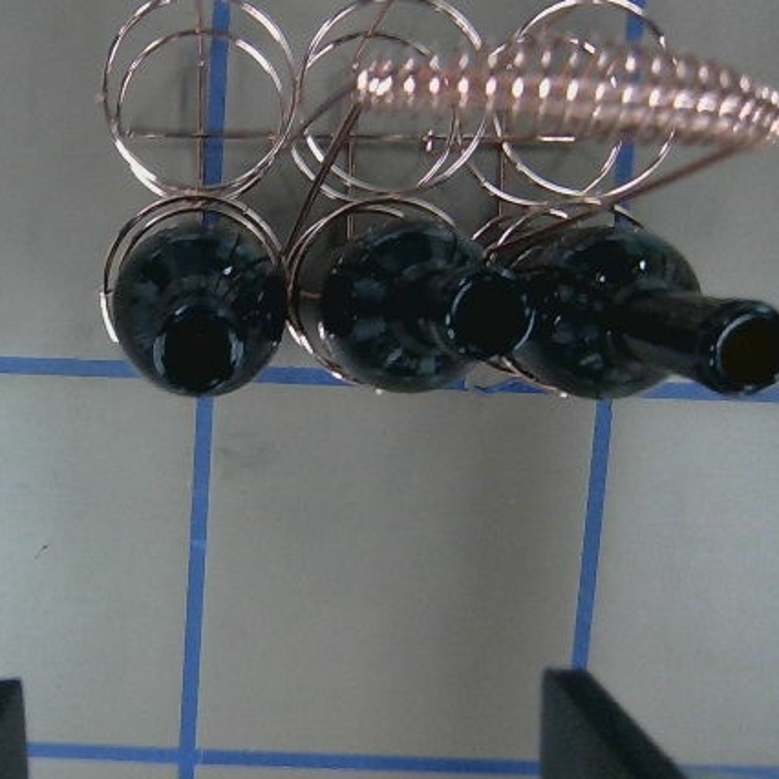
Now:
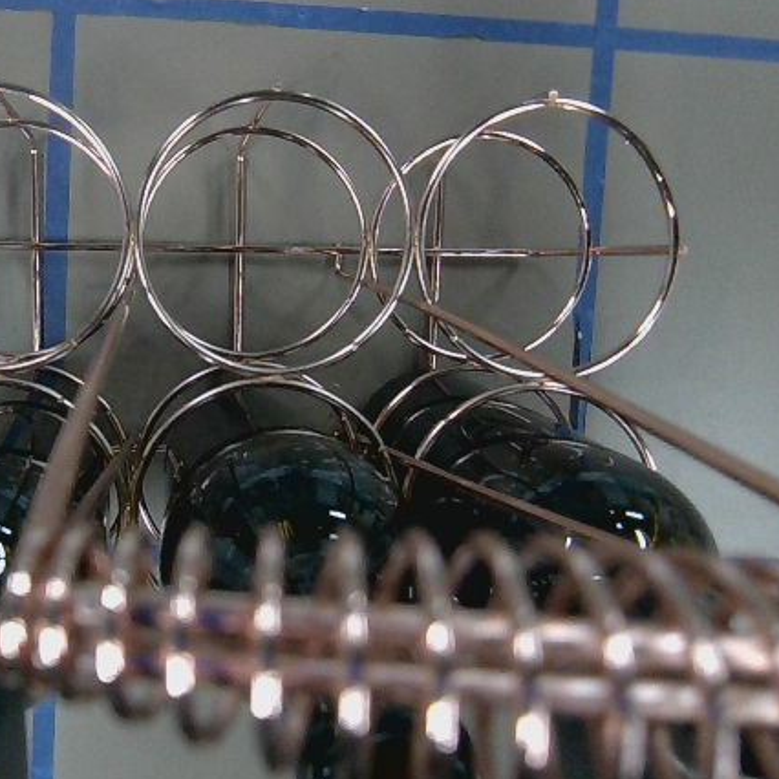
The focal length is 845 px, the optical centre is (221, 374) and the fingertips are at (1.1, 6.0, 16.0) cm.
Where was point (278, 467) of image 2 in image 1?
[398, 230]
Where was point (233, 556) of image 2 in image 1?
[369, 290]
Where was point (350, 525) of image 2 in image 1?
[453, 266]
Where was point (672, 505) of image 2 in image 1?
[677, 263]
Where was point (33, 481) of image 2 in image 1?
[237, 242]
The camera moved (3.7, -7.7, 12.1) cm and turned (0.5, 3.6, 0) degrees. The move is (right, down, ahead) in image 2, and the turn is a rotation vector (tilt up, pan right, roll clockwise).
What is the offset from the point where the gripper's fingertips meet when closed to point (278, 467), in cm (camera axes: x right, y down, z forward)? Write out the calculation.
In image 1: (398, 230)
Lens distortion: small
Without the rotation = (398, 230) rotated by (-0.5, -3.6, 0) degrees = (343, 239)
Parallax in y = 239 - 467 = -228 px
Pixels from centre = 239 - 374 = -135 px
Depth = (focal length * move down - pixels from centre * move ahead) / parallax = (845 * (-7.7) - (-135) * 12.1) / (-228) = (-6506.5 - (-1633.5)) / (-228) = -4873 / (-228) = 21.4 cm
Right of the camera = (x - centre x) * depth / focal length = (278 - 221) * 21.4 / 845 = 1.4 cm
Down from the camera = (y - centre y) * depth / focal length = (467 - 374) * 21.4 / 845 = 2.4 cm
From the fingertips = (right, down, depth) - fingertips = (1.4, 2.4, 21.4) - (1.1, 6.0, 16.0) = (0.3, -3.6, 5.4) cm
Between the fingers? no
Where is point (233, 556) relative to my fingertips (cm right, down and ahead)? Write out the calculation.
In image 1: (369, 290)
Lens distortion: small
Without the rotation = (369, 290) rotated by (-0.5, -3.6, 0) degrees = (315, 298)
Parallax in y = 298 - 556 = -258 px
Pixels from centre = 298 - 374 = -76 px
Depth = (focal length * move down - pixels from centre * move ahead) / parallax = (845 * (-7.7) - (-76) * 12.1) / (-258) = (-6506.5 - (-919.6)) / (-258) = -5586.9 / (-258) = 21.7 cm
Right of the camera = (x - centre x) * depth / focal length = (233 - 221) * 21.7 / 845 = 0.3 cm
Down from the camera = (y - centre y) * depth / focal length = (556 - 374) * 21.7 / 845 = 4.7 cm
From the fingertips = (right, down, depth) - fingertips = (0.3, 4.7, 21.7) - (1.1, 6.0, 16.0) = (-0.8, -1.3, 5.7) cm
Between the fingers? no
